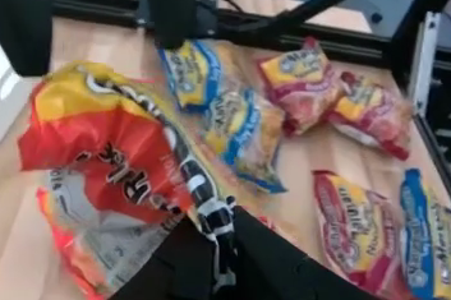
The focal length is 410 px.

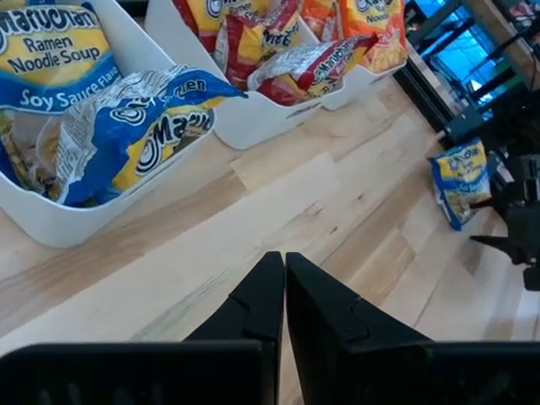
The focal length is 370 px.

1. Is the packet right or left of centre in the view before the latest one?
right
